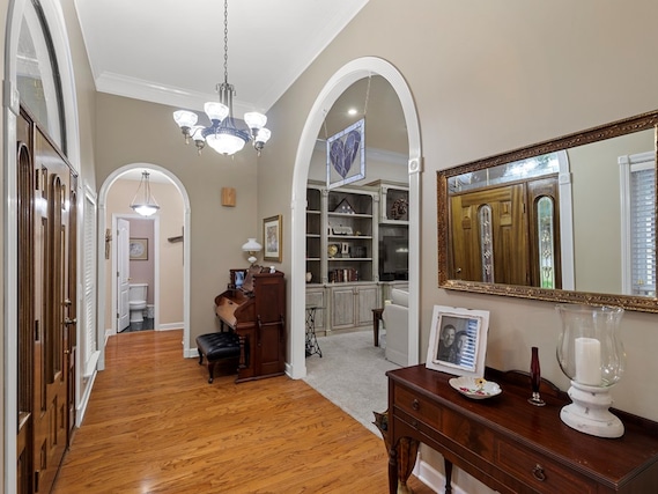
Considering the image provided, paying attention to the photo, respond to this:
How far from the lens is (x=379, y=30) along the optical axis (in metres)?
2.67

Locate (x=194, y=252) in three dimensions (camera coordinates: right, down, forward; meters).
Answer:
(-1.84, 0.08, 4.67)

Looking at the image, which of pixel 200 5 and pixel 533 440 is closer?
pixel 533 440

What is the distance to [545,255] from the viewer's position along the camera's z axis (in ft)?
5.39

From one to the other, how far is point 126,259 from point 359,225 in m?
4.68

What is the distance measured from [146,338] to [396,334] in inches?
162

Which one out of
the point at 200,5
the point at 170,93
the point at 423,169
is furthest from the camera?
the point at 170,93

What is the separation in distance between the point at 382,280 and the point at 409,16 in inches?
194

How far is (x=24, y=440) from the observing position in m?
1.57

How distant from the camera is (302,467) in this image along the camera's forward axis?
2321 millimetres

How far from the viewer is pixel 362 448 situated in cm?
257

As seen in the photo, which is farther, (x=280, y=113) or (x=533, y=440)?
(x=280, y=113)

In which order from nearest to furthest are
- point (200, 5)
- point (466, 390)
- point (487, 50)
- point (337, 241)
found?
point (466, 390), point (487, 50), point (200, 5), point (337, 241)

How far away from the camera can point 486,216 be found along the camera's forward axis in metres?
1.91

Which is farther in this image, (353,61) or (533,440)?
(353,61)

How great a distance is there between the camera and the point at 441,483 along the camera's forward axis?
6.84 ft

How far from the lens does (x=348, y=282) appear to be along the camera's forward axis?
627cm

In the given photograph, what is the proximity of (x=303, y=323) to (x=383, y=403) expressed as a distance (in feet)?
4.05

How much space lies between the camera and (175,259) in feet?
21.6

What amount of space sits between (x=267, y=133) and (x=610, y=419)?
9.04 feet

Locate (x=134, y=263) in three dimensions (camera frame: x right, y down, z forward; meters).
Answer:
(-4.45, 0.37, 7.75)

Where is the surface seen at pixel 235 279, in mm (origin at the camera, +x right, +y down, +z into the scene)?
(-1325, 455, 4811)

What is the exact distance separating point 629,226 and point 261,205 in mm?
4148
